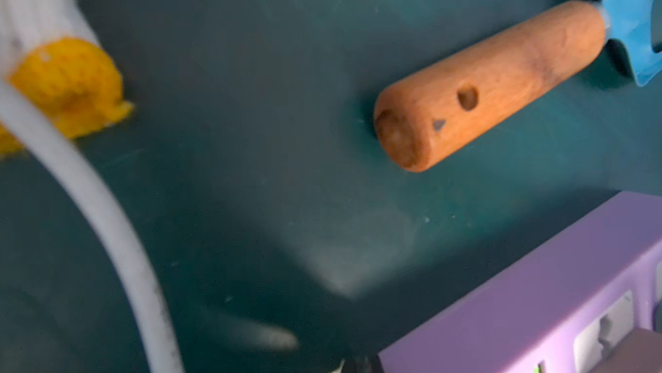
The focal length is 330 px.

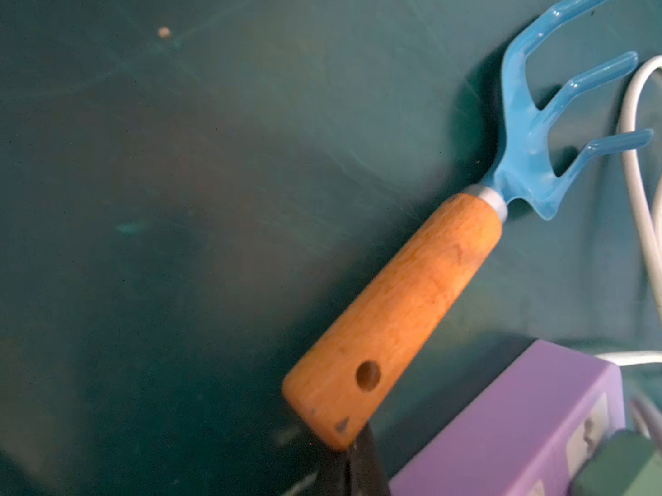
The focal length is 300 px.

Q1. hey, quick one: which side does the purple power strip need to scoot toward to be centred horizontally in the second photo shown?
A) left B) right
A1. A

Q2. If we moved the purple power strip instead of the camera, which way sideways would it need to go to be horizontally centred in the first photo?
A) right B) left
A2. B

